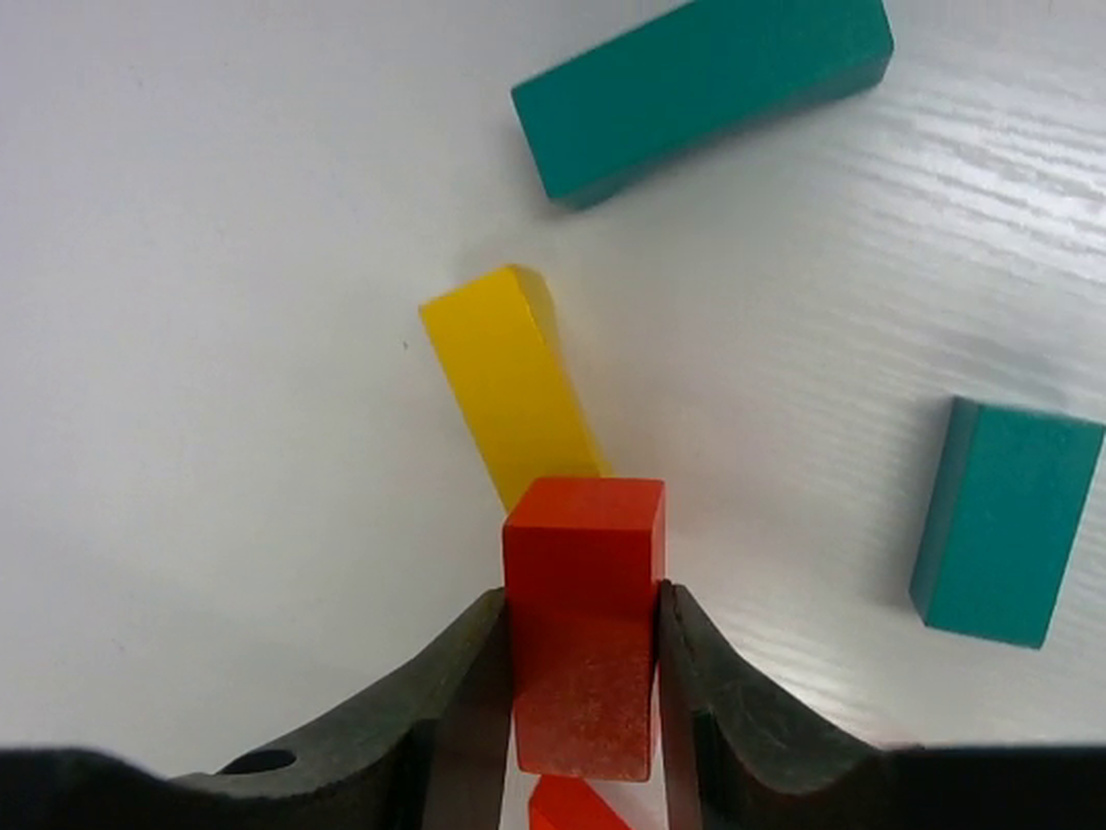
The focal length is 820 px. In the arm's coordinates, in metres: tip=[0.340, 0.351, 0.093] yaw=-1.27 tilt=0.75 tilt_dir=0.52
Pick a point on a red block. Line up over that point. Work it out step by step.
Red block: at (581, 536)
Going straight down, the gripper lands at: (587, 605)
Offset right in the image ≈ 0.002 m
Offset up in the image ≈ 0.014 m
Image right, in the arm's axes = (cos(yaw), sin(yaw)) = (cos(-1.27), sin(-1.27)) = (0.296, -0.955)
Image up, in the arm's axes = (-sin(yaw), cos(yaw)) = (0.955, 0.296)
Move = offset right * image right + offset up * image up = 0.002 * (0.296, -0.955) + 0.014 * (0.955, 0.296) = (0.014, 0.002) m
Goal = tip + move = (0.340, 0.351) + (0.014, 0.002) = (0.354, 0.353) m
Distance to move = sqrt(0.014^2 + 0.002^2) = 0.014 m
Already lined up (within 0.02 m)? 0.014 < 0.02, so yes
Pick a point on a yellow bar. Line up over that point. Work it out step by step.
Yellow bar: at (491, 328)
Going straight down, the gripper lands at: (587, 605)
Offset right in the image ≈ -0.030 m
Offset up in the image ≈ 0.052 m
Image right, in the arm's axes = (cos(yaw), sin(yaw)) = (cos(-1.27), sin(-1.27)) = (0.296, -0.955)
Image up, in the arm's axes = (-sin(yaw), cos(yaw)) = (0.955, 0.296)
Move = offset right * image right + offset up * image up = -0.030 * (0.296, -0.955) + 0.052 * (0.955, 0.296) = (0.041, 0.044) m
Goal = tip + move = (0.340, 0.351) + (0.041, 0.044) = (0.381, 0.395) m
Distance to move = sqrt(0.041^2 + 0.044^2) = 0.060 m
Already lined up (within 0.02 m)? 0.060 >= 0.02, so no
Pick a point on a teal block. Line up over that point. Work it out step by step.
Teal block: at (1016, 468)
Going straight down, the gripper lands at: (587, 605)
Offset right in the image ≈ 0.082 m
Offset up in the image ≈ 0.022 m
Image right, in the arm's axes = (cos(yaw), sin(yaw)) = (cos(-1.27), sin(-1.27)) = (0.296, -0.955)
Image up, in the arm's axes = (-sin(yaw), cos(yaw)) = (0.955, 0.296)
Move = offset right * image right + offset up * image up = 0.082 * (0.296, -0.955) + 0.022 * (0.955, 0.296) = (0.045, -0.072) m
Goal = tip + move = (0.340, 0.351) + (0.045, -0.072) = (0.385, 0.279) m
Distance to move = sqrt(0.045^2 + (-0.072)^2) = 0.085 m
Already lined up (within 0.02 m)? 0.085 >= 0.02, so no
